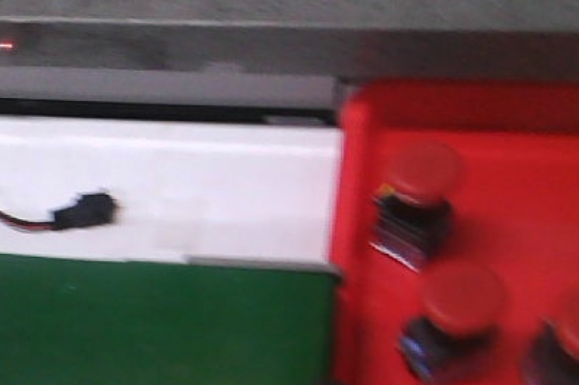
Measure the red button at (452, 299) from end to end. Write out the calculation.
Actual size ≈ 3.5 cm
Endpoints: (422, 299), (504, 299)
Size in pixels = 504 − 422 = 82 px
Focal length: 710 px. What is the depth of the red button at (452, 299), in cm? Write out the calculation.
Distance = focal length × actual size ÷ size in pixels = 710 × 3.5 ÷ 82 = 30.3 cm
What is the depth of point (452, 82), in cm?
43.1
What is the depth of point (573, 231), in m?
0.414
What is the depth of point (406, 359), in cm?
37.2
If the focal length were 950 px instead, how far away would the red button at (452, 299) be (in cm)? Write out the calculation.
Distance = focal length × actual size ÷ size in pixels = 950 × 3.5 ÷ 82 = 40.5 cm
